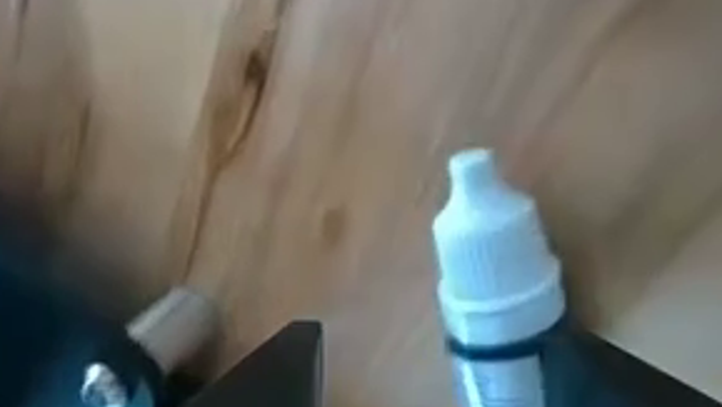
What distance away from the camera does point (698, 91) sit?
0.329 feet

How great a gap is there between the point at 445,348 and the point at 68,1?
0.288 ft

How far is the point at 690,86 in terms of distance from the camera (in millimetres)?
101

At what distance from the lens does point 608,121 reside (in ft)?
0.351

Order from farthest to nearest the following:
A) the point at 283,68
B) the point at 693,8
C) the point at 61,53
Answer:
the point at 61,53 → the point at 283,68 → the point at 693,8

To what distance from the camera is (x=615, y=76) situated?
10.4 centimetres

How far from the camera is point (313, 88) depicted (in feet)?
0.412

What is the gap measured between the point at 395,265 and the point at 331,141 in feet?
0.075

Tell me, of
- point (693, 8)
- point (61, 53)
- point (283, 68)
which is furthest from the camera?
point (61, 53)

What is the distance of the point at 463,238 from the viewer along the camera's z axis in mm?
113

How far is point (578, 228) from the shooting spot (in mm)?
115

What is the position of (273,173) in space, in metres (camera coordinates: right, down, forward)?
(-0.015, -0.005, 0.136)

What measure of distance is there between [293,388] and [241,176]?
0.062 meters

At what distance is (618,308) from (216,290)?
7.5 cm

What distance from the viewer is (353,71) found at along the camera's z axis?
121 mm

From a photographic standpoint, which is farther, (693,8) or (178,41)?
(178,41)

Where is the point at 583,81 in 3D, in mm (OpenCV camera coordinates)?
(29, -16, 106)

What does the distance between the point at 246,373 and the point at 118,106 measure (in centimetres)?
7.6

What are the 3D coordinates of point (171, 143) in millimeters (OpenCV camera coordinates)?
(-33, -10, 144)

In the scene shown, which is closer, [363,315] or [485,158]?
[485,158]

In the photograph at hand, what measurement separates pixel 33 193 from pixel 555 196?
0.108 metres

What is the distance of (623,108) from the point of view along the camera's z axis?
10.5cm
